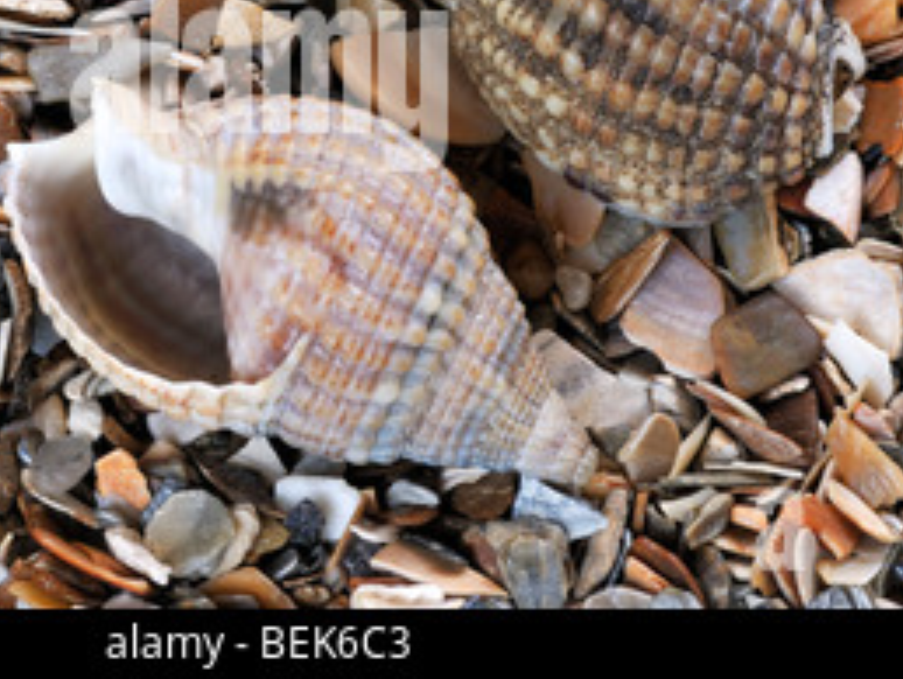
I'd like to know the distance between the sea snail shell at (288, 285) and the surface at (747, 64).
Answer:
0.021 metres
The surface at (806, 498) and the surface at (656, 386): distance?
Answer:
0.008 metres
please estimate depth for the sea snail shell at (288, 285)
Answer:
0.105 metres
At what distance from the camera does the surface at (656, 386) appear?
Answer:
0.113 metres
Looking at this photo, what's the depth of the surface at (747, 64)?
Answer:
0.109 metres
